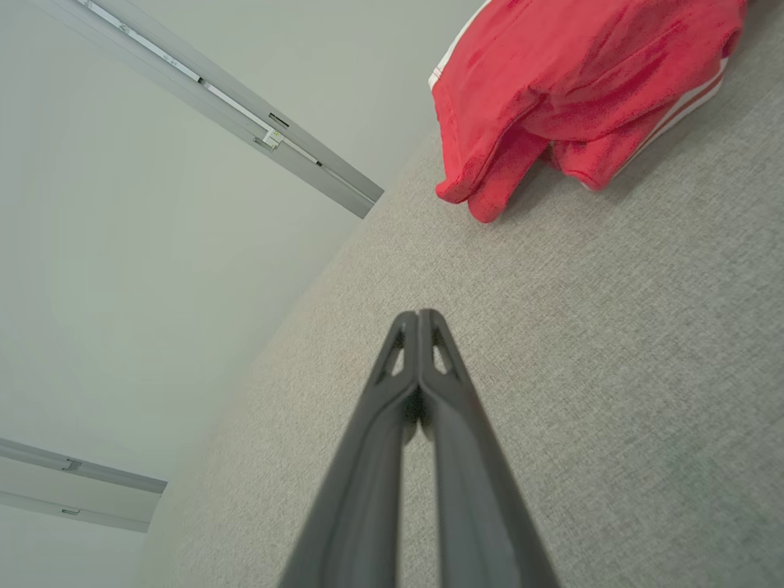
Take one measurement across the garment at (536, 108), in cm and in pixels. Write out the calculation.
Physical size ≈ 15.3 cm
Edge pixels: (436, 108), (693, 108)
Size in pixels = 693 - 436 = 257 px
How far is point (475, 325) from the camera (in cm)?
23.1
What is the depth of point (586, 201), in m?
0.212
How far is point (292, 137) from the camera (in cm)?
65.3
